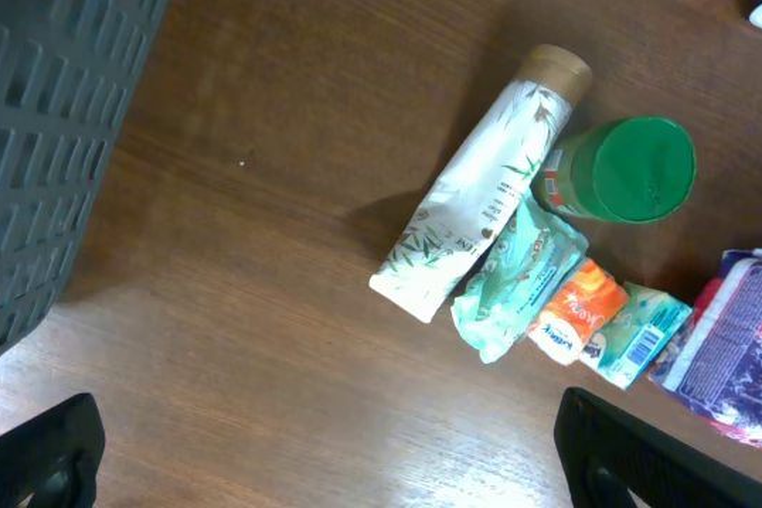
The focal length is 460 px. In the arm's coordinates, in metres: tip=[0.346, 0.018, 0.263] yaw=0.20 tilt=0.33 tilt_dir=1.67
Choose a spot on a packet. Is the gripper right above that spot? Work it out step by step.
Packet: pixel (540, 246)
Going straight down, the gripper lands at: (318, 253)
Gap right in the image ≈ 0.158 m
Gap up in the image ≈ 0.012 m
Image right, in the arm's axes = (cos(yaw), sin(yaw)) = (cos(0.20), sin(0.20)) = (0.980, 0.199)
Image up, in the arm's axes = (-sin(yaw), cos(yaw)) = (-0.199, 0.980)
Move = gap right · image right + gap up · image up = 0.158 · (0.980, 0.199) + 0.012 · (-0.199, 0.980) = (0.152, 0.043) m
New position = tip + move = (0.346, 0.018) + (0.152, 0.043) = (0.498, 0.061) m
Length of the move = √(0.152² + 0.043²) = 0.158 m
Lined up (within 0.02 m)? 0.158 ≥ 0.02, so no
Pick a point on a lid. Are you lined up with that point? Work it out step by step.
Lid: pixel (645, 167)
Going straight down, the gripper lands at: (318, 253)
Gap right in the image ≈ 0.199 m
Gap up in the image ≈ 0.066 m
Image right, in the arm's axes = (cos(yaw), sin(yaw)) = (cos(0.20), sin(0.20)) = (0.980, 0.199)
Image up, in the arm's axes = (-sin(yaw), cos(yaw)) = (-0.199, 0.980)
Move = gap right · image right + gap up · image up = 0.199 · (0.980, 0.199) + 0.066 · (-0.199, 0.980) = (0.182, 0.104) m
New position = tip + move = (0.346, 0.018) + (0.182, 0.104) = (0.528, 0.122) m
Length of the move = √(0.182² + 0.104²) = 0.210 m
Lined up (within 0.02 m)? 0.210 ≥ 0.02, so no
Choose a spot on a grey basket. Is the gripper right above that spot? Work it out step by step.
Grey basket: pixel (9, 74)
Going straight down, the gripper lands at: (318, 253)
Gap right in the image ≈ -0.120 m
Gap up in the image ≈ 0.090 m
Image right, in the arm's axes = (cos(yaw), sin(yaw)) = (cos(0.20), sin(0.20)) = (0.980, 0.199)
Image up, in the arm's axes = (-sin(yaw), cos(yaw)) = (-0.199, 0.980)
Move = gap right · image right + gap up · image up = -0.120 · (0.980, 0.199) + 0.090 · (-0.199, 0.980) = (-0.136, 0.064) m
New position = tip + move = (0.346, 0.018) + (-0.136, 0.064) = (0.210, 0.082) m
Length of the move = √((-0.136)² + 0.064²) = 0.150 m
Lined up (within 0.02 m)? 0.150 ≥ 0.02, so no
